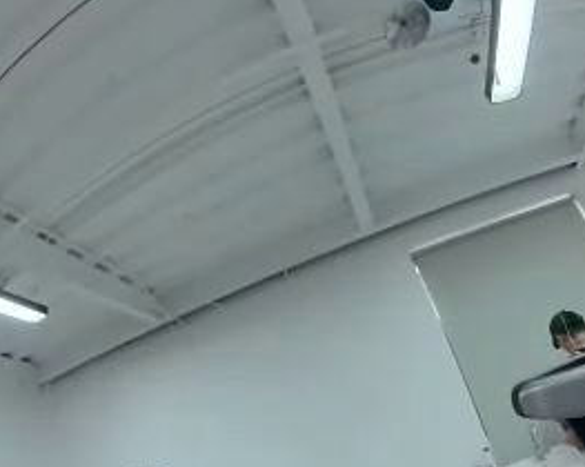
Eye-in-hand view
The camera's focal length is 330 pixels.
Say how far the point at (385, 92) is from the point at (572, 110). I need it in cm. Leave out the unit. 155
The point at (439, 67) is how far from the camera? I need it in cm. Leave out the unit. 170
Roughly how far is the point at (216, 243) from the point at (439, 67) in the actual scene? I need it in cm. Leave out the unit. 184
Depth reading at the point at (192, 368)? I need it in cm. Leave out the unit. 264
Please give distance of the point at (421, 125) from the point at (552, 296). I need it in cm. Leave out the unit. 159
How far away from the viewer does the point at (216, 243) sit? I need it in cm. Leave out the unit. 253
